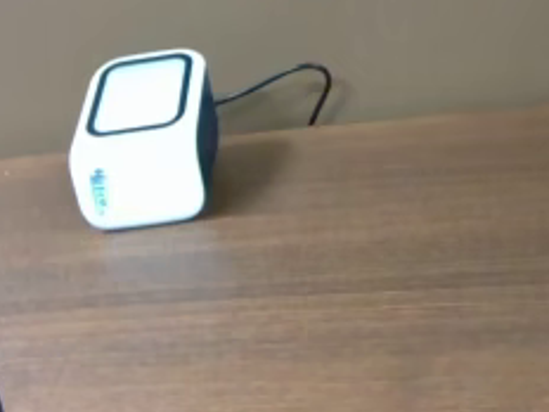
Prompt: Is the white barcode scanner more than 20 centimetres in width? Answer yes or no.
Response: no

